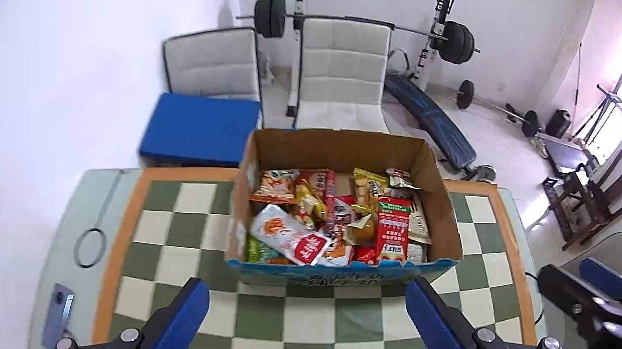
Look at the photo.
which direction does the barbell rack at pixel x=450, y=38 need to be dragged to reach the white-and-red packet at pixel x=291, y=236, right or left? left
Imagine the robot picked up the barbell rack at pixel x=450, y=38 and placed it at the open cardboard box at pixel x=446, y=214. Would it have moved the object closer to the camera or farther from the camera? closer
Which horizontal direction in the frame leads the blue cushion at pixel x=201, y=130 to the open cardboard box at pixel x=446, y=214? right
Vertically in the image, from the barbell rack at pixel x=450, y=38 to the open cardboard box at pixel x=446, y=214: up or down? down
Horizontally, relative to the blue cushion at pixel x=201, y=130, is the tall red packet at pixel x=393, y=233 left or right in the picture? right
